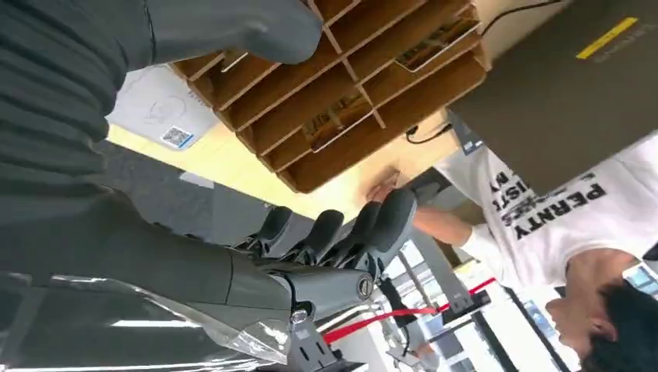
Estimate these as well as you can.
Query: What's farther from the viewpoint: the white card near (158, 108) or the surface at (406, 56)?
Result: The white card near (158, 108).
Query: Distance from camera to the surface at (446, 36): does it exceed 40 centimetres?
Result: No.
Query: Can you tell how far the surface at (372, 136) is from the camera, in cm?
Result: ~30 centimetres.
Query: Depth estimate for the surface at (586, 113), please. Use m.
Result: ~0.35 metres.
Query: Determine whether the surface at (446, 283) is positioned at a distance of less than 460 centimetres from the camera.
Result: Yes.
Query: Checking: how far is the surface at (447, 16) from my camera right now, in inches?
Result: ~10 inches.
